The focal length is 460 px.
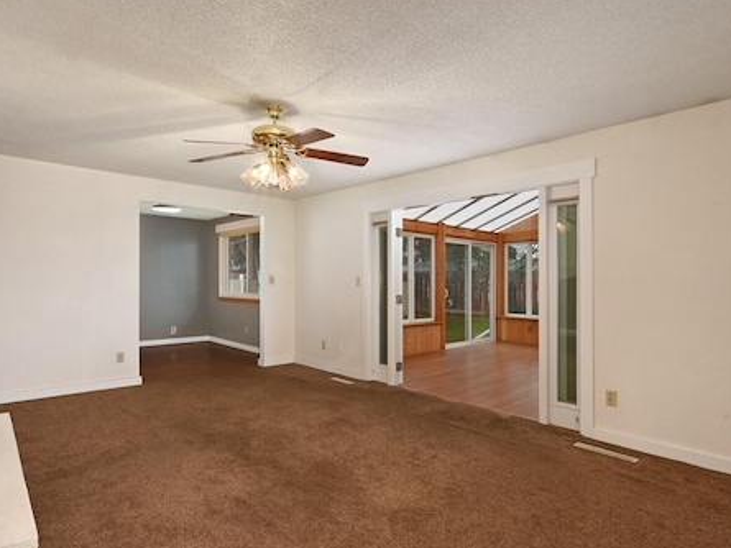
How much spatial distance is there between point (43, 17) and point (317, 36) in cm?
127

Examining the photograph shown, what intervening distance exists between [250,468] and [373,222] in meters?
3.47

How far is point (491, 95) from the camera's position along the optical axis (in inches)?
119

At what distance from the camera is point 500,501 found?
2607mm

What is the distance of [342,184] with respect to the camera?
579 centimetres

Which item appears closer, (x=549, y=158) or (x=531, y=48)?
(x=531, y=48)

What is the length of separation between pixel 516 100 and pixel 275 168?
1.68 meters

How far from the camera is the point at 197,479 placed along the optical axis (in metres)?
2.85

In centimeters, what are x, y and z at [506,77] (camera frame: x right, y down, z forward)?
(84, -117, 277)

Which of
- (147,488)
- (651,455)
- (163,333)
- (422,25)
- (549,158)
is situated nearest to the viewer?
(422,25)

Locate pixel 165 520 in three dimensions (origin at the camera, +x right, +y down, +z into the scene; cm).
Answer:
(-104, 128, 236)

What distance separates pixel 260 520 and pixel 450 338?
6.95 meters

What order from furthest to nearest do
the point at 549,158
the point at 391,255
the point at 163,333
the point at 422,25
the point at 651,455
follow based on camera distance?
the point at 163,333 → the point at 391,255 → the point at 549,158 → the point at 651,455 → the point at 422,25

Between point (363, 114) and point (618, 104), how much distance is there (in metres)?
1.74

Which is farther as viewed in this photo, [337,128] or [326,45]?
[337,128]

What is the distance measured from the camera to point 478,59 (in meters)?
2.53

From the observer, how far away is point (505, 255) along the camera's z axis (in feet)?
32.3

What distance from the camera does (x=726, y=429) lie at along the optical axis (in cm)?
308

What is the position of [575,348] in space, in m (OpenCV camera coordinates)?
(1.78, 0.63, 3.92)

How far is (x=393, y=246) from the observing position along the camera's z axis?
18.5ft

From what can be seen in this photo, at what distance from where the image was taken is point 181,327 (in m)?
8.87

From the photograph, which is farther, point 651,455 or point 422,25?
point 651,455

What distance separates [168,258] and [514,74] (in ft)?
25.0
